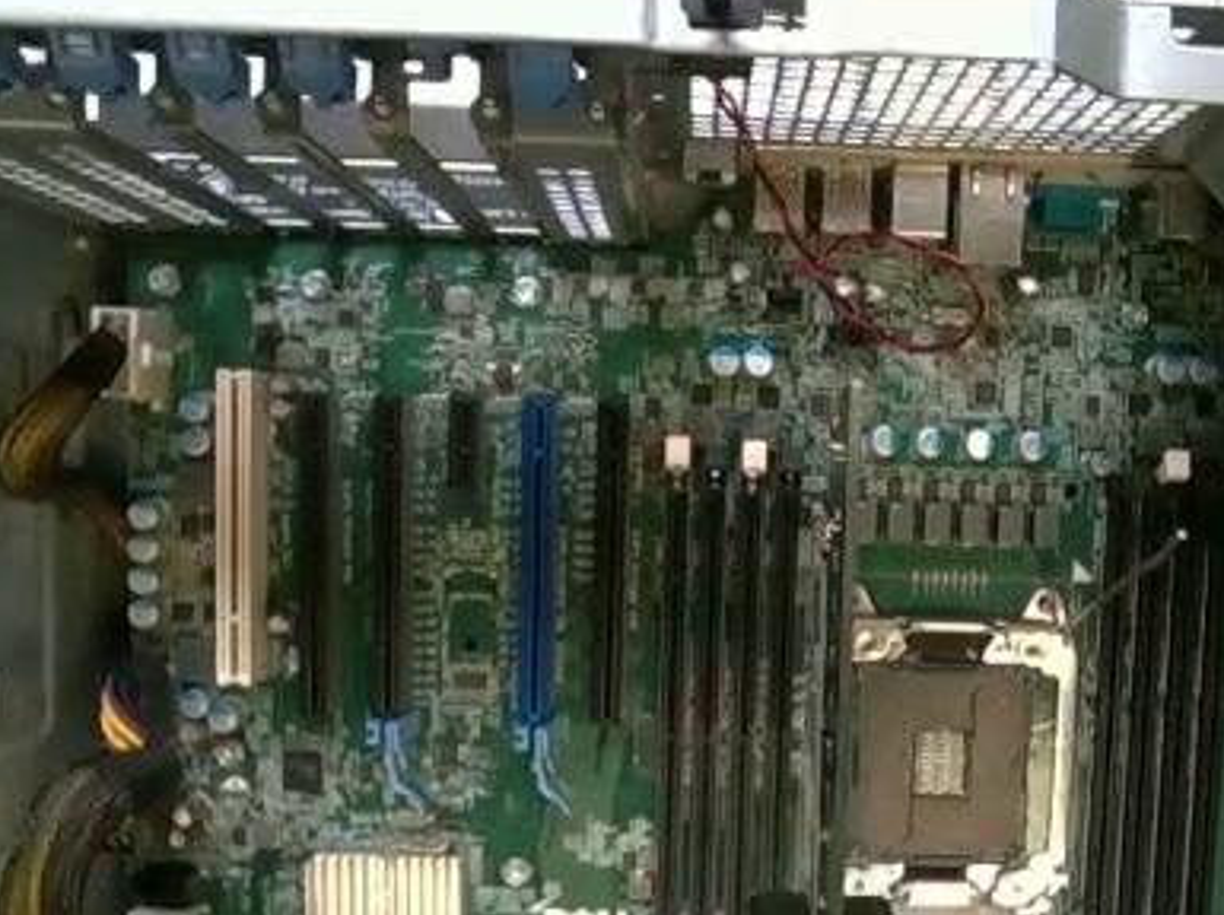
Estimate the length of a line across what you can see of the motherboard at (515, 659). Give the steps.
Real span ≈ 26.4 cm
Opposite edges: (172, 696), (1101, 598)
Apparent span = √((1101 - 172)² + (696 - 598)²) = 934 px
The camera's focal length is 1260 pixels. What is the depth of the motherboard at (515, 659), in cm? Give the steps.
Distance = focal length · real span / apparent span = 1260 · 26.4 / 934 = 35.6 cm
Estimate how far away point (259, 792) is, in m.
0.359
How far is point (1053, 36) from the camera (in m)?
0.198
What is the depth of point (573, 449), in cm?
35.2
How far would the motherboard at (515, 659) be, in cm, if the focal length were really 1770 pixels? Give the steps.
Distance = focal length · real span / apparent span = 1770 · 26.4 / 934 = 50.0 cm
